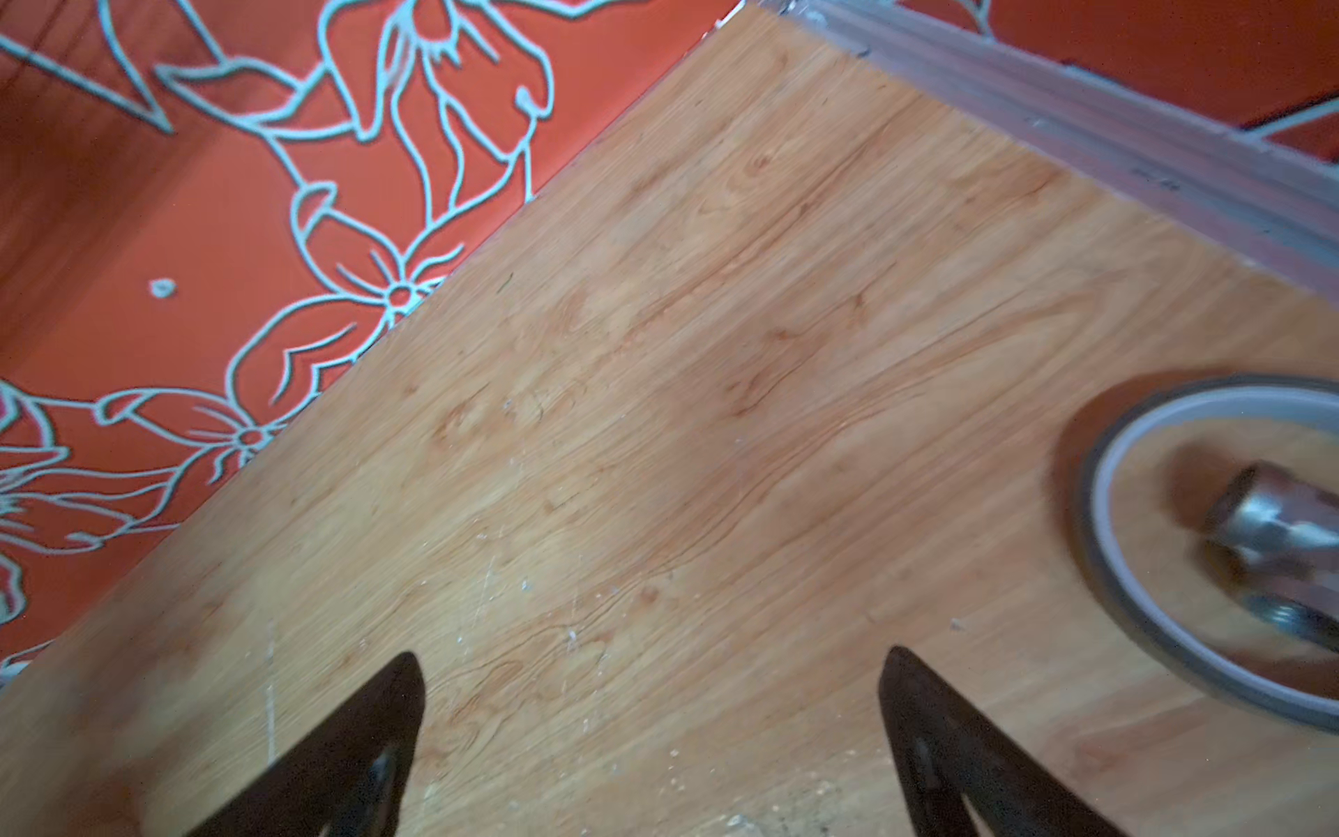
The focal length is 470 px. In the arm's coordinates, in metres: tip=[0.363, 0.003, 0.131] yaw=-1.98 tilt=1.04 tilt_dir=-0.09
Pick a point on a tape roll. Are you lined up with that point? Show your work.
Tape roll: pixel (1130, 543)
Going straight down, the gripper lands at: (797, 680)
Offset right in the image ≈ 0.114 m
Offset up in the image ≈ 0.037 m
Image right, in the arm's axes = (cos(yaw), sin(yaw)) = (cos(-1.98), sin(-1.98)) = (-0.398, -0.917)
Image up, in the arm's axes = (-sin(yaw), cos(yaw)) = (0.917, -0.398)
Move = offset right × image right + offset up × image up = 0.114 × (-0.398, -0.917) + 0.037 × (0.917, -0.398) = (-0.011, -0.119) m
Goal = tip + move = (0.363, 0.003) + (-0.011, -0.119) = (0.352, -0.116) m
Distance to move = √((-0.011)² + (-0.119)²) = 0.120 m
Lined up (within 0.02 m)? 0.120 ≥ 0.02, so no
